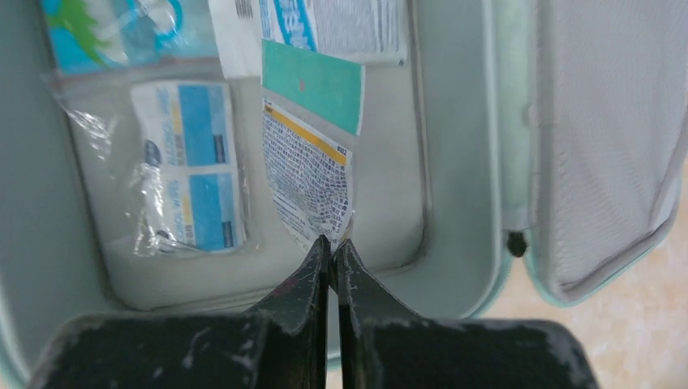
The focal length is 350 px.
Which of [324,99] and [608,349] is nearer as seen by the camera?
[324,99]

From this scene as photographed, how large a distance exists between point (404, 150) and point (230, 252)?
13.2 cm

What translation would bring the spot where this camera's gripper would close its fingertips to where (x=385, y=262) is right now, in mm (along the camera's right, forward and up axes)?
(33, 95, -25)

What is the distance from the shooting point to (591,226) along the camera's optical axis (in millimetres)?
196

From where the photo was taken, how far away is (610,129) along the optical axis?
0.20 m

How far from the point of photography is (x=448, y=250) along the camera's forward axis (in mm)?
220

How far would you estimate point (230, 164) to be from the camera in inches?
7.96

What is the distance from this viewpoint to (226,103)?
201 mm

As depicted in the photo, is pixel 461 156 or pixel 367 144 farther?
pixel 367 144

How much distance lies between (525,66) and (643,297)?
285 mm

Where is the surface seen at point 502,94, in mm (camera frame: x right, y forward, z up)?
(75, 166, 49)

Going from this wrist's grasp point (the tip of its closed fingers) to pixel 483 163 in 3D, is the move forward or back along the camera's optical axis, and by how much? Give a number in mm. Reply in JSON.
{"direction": "forward", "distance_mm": 28}

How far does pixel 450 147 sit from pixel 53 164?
21.1cm

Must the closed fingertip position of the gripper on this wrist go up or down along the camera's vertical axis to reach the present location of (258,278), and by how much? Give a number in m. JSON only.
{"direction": "down", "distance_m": 0.032}

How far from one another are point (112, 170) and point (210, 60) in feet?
0.26

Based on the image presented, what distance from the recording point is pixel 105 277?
0.20 meters

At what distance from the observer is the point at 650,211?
25.5 cm

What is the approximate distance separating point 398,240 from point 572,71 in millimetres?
141

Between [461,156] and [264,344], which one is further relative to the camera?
[461,156]

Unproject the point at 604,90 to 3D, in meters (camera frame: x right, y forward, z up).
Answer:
(0.144, 0.192, 0.059)

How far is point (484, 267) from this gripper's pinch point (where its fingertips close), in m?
0.09

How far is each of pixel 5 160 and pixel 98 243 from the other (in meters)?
0.06

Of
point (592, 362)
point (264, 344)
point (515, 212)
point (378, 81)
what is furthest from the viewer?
point (592, 362)

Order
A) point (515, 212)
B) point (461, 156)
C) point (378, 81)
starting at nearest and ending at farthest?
point (515, 212) → point (461, 156) → point (378, 81)

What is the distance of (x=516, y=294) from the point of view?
28.2 centimetres

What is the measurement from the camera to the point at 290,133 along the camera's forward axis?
0.14m

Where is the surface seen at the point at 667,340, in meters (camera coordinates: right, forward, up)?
(0.304, 0.327, -0.135)
